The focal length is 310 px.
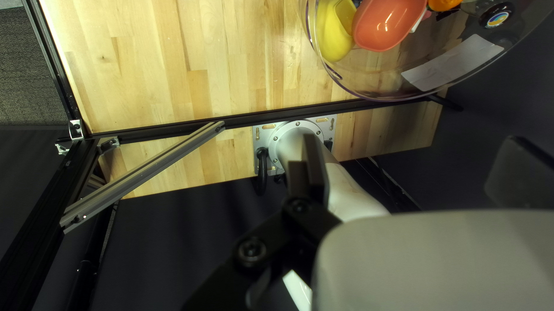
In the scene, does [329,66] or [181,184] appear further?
[181,184]

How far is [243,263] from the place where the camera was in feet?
0.29

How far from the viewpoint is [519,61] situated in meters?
0.57

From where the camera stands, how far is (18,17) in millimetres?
1173

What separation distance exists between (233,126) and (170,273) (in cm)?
39.9

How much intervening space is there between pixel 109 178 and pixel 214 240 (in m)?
0.32

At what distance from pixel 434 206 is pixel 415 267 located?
2.730 feet

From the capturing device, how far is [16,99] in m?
1.31

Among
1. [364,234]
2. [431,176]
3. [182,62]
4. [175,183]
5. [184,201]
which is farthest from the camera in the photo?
[184,201]

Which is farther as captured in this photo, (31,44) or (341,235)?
(31,44)

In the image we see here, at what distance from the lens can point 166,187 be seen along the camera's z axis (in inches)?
25.31

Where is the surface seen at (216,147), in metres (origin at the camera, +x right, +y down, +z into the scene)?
(-0.119, -0.013, 0.629)

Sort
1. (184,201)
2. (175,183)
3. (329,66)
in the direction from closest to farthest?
(329,66), (175,183), (184,201)

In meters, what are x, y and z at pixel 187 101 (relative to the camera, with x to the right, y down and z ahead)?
(-0.160, -0.096, 0.564)

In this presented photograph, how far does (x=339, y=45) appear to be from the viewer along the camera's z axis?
1.394 feet

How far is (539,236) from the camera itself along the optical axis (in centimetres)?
7.2

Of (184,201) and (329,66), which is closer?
(329,66)

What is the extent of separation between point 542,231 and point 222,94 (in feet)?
1.78

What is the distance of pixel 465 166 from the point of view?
706mm

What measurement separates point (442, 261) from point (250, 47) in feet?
1.74

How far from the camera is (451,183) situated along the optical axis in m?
0.74

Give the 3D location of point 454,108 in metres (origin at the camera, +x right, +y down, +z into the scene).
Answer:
(0.412, -0.104, 0.702)

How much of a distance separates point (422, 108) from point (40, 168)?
1.19 meters
